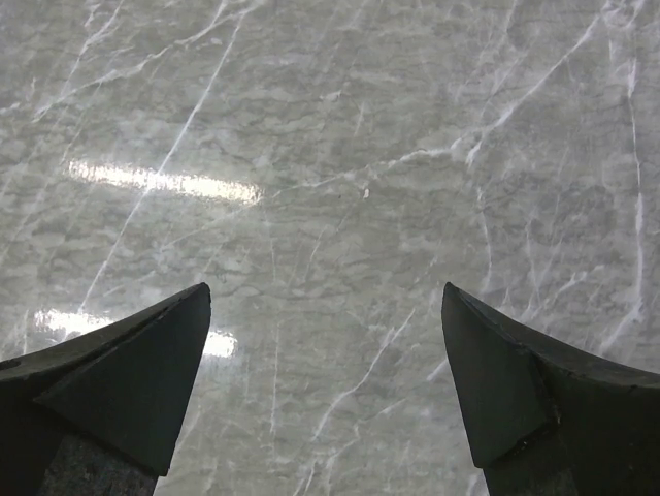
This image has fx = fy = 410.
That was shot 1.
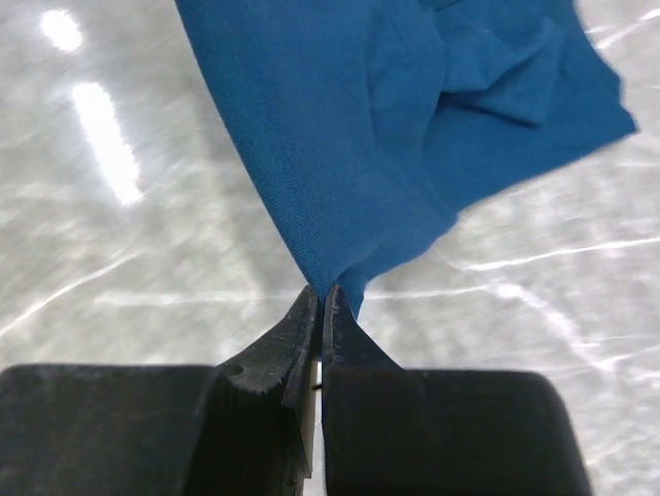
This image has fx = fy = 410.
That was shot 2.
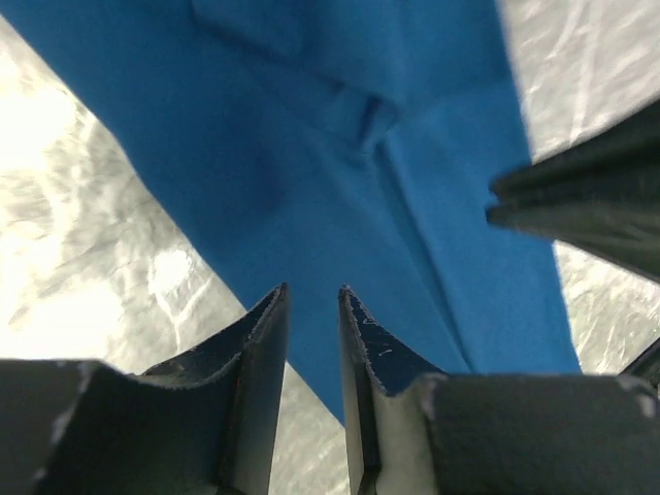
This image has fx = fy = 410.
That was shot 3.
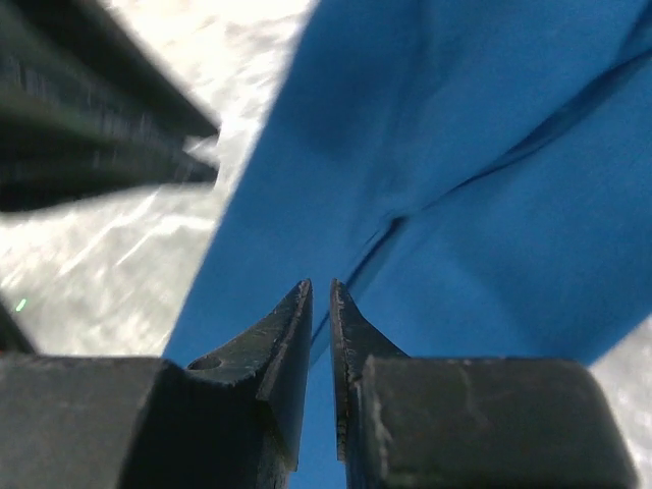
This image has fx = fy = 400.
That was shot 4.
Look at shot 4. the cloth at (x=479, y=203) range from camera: 19.3 cm
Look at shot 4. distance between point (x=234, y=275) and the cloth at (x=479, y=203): 15.6 cm
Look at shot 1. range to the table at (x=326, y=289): 32.6 cm
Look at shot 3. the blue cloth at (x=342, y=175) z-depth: 20.6 cm
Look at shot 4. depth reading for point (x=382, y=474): 3.1 cm
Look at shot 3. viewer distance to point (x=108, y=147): 16.3 cm
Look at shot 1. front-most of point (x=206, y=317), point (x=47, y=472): point (x=47, y=472)
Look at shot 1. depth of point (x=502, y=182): 32.6 cm
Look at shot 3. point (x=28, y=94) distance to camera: 14.6 cm
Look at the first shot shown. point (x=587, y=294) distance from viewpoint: 32.4 cm
